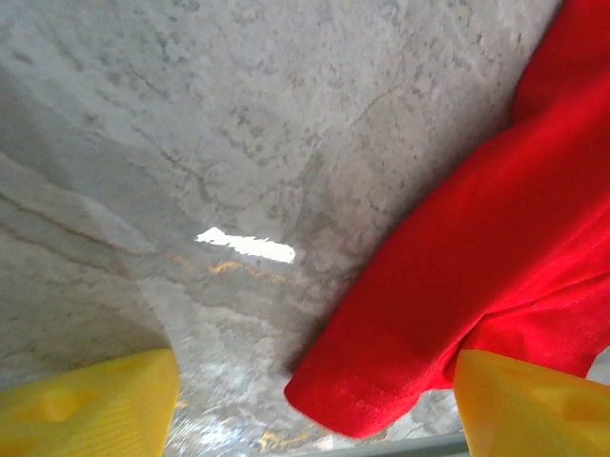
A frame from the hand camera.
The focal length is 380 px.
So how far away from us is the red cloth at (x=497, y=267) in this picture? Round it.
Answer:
About 0.10 m from the camera.
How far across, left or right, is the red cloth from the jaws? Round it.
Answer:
About 0.05 m to the right.
